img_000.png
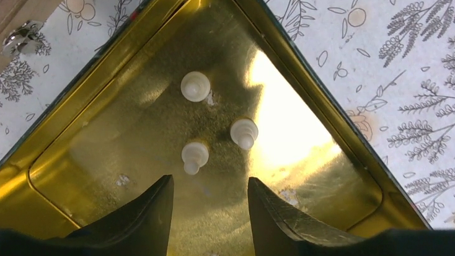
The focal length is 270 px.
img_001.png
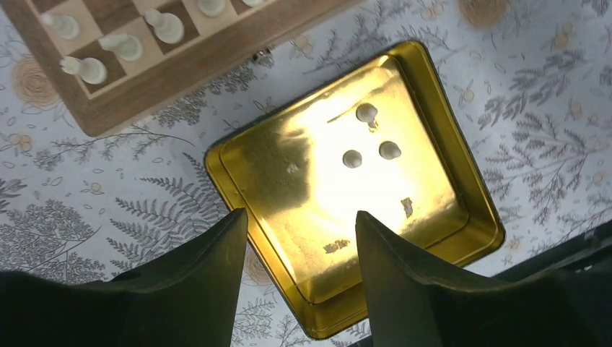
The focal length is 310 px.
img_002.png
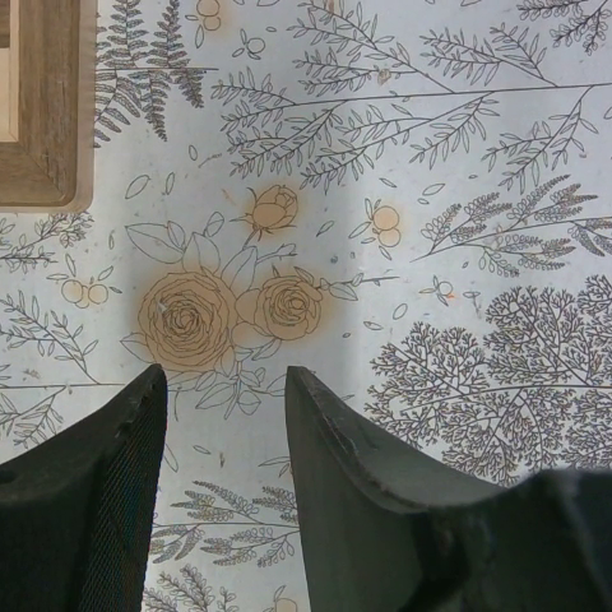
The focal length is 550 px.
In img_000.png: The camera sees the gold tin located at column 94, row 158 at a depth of 16.7cm.
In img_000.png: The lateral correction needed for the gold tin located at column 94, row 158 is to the left.
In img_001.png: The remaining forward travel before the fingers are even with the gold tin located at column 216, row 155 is 7.8cm.
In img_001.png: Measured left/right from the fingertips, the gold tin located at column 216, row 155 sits 6.6cm left.
